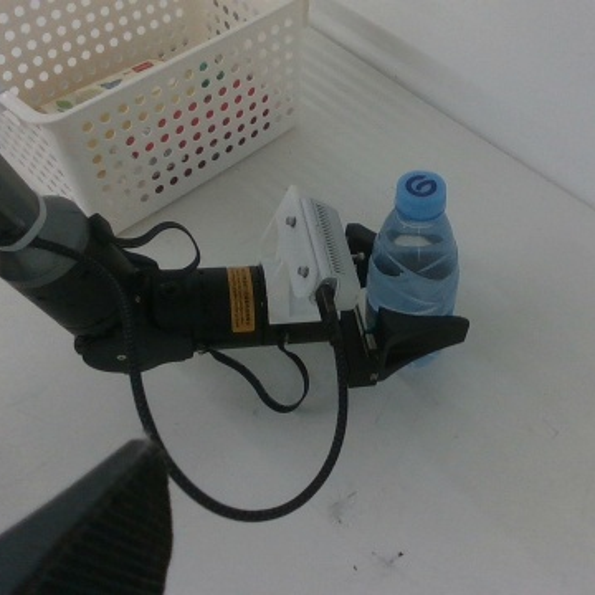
Query: how wide the cap is (centimeters)?
Result: Approximately 2.8 centimetres.
Query: In three-dimensional space, how far apart are the bottle at (412, 281) and the cap at (422, 187) (centimeters)?
Result: ~6.2 centimetres
